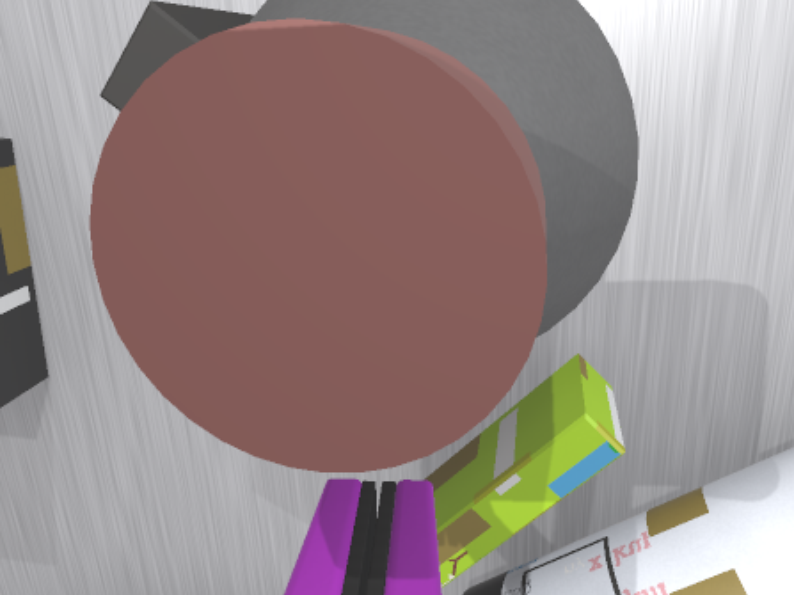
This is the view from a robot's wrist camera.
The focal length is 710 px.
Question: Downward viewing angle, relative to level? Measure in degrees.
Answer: Around 68°

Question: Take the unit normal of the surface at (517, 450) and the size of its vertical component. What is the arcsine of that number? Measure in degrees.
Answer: Around 0°

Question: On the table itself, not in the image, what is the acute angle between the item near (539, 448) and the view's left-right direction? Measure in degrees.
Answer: Around 47°

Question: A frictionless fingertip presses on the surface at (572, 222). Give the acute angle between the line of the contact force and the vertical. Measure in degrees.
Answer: Around 66°

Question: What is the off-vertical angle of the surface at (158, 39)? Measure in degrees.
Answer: Around 90°

